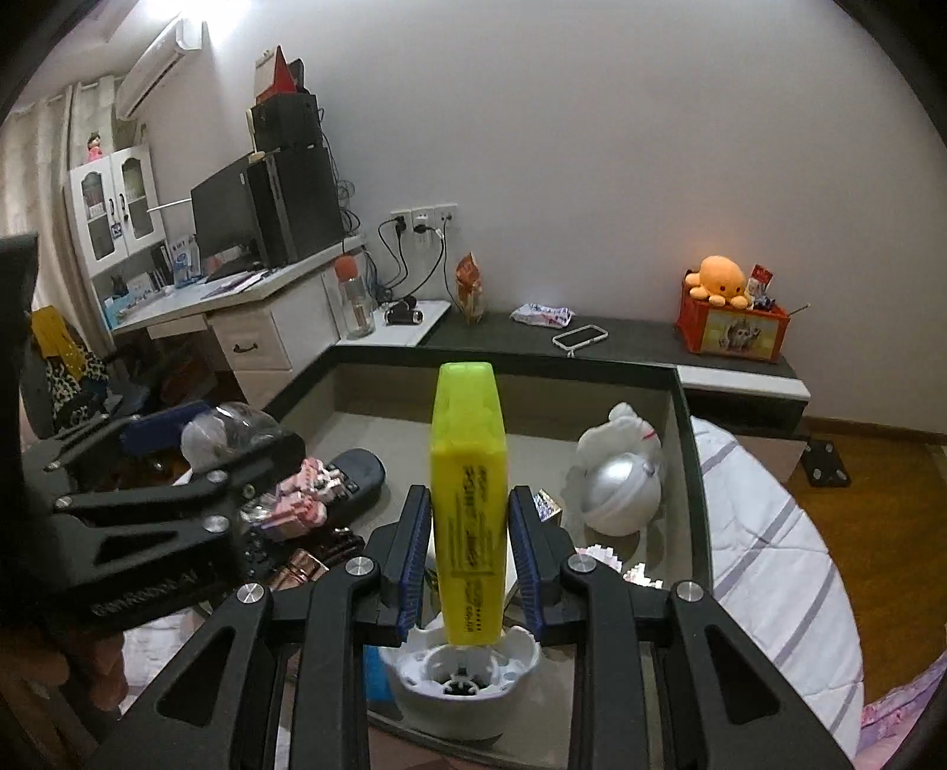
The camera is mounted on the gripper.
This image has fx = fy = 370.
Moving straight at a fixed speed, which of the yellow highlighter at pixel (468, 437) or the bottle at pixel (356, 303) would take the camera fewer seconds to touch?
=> the yellow highlighter
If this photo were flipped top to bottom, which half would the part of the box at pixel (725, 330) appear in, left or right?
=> right
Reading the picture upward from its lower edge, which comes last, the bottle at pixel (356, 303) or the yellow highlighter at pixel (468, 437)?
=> the bottle
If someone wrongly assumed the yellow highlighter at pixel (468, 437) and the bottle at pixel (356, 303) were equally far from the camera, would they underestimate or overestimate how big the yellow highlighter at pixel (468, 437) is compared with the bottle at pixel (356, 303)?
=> overestimate
